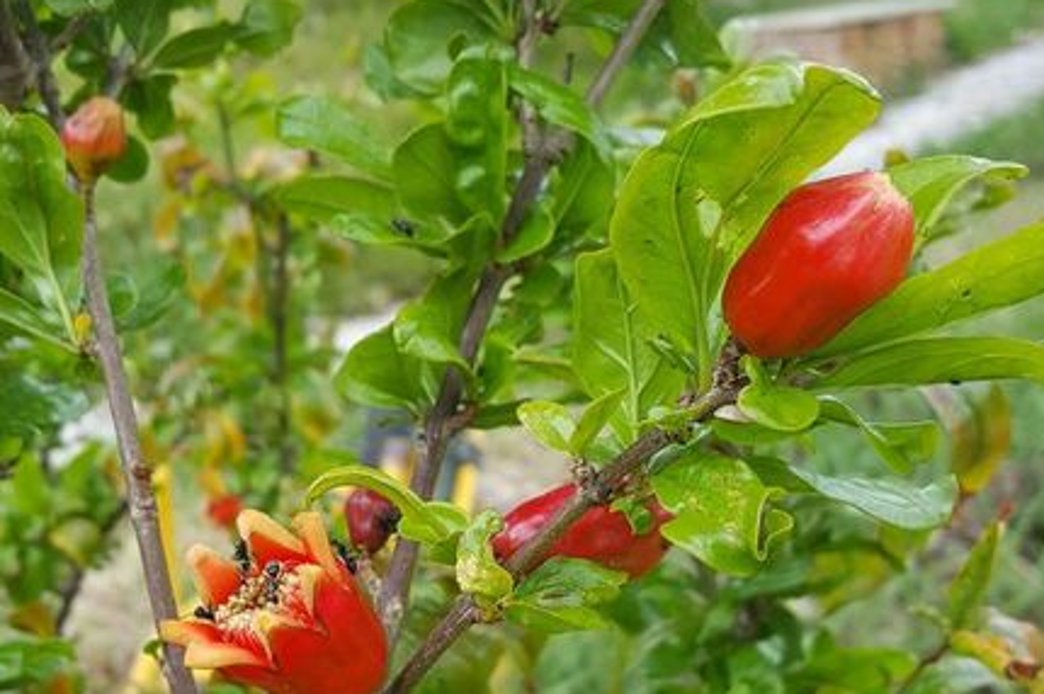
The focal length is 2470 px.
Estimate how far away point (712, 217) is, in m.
0.317
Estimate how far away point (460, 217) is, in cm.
40.4
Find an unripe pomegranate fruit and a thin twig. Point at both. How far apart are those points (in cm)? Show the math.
Unripe pomegranate fruit: at (819, 263), depth ≈ 31.1 cm
Thin twig: at (151, 539), depth ≈ 37.7 cm
Gap across the image ≈ 9.9 cm
Depth gap = 37.7 − 31.1 = 6.6 cm
Straight-line distance = √(gap across the image² + depth gap²) = √(9.9² + 6.6²) = 11.9 cm
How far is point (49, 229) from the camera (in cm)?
39.4
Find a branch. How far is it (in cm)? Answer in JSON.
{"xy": [503, 272], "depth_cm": 40.9}
